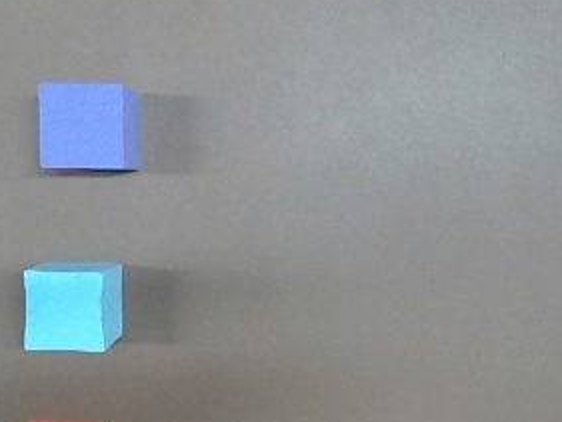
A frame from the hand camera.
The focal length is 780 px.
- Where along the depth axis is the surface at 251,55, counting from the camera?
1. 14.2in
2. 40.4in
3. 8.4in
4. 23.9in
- 4. 23.9in
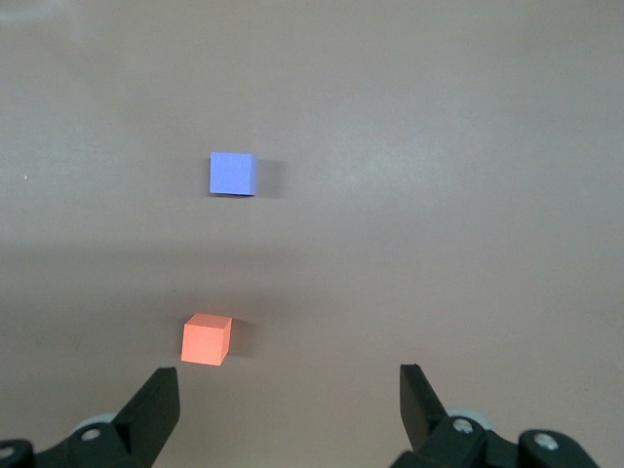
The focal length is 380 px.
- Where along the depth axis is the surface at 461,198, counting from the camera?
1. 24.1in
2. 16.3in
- 1. 24.1in
